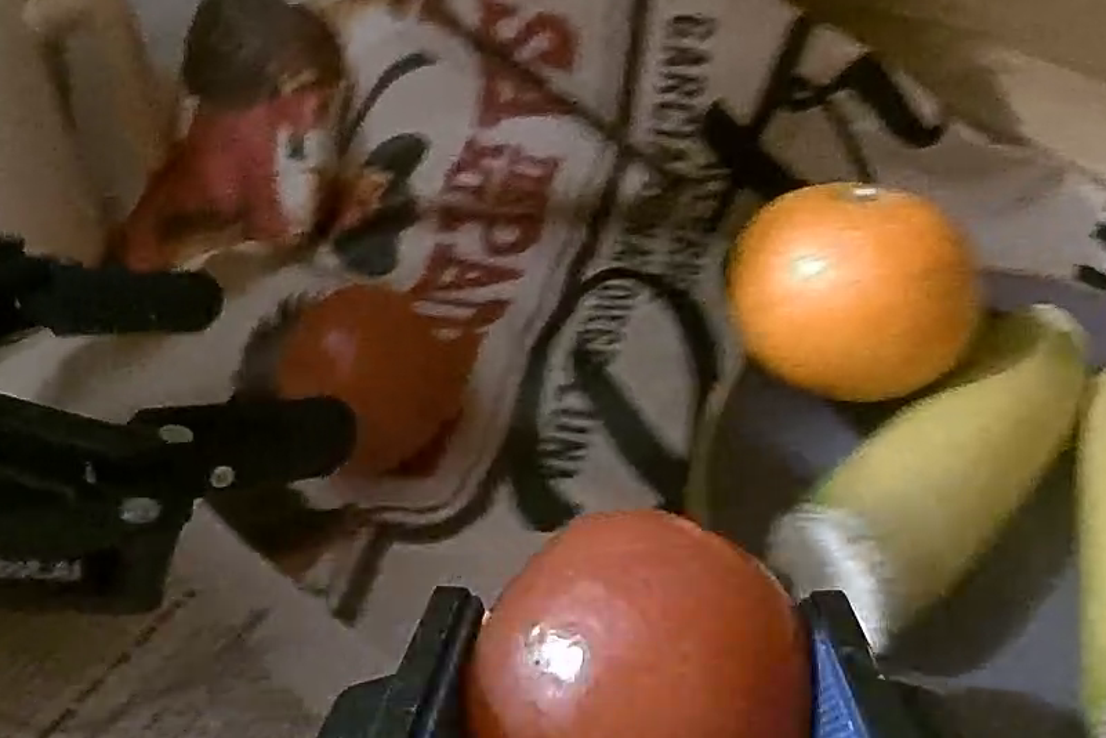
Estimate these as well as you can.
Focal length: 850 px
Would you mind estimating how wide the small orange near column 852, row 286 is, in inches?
2.3 in
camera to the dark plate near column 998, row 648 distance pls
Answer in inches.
7.1 in
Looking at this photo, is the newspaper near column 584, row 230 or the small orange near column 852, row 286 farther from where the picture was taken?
the newspaper
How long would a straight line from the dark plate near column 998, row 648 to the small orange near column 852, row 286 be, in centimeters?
9.1 cm
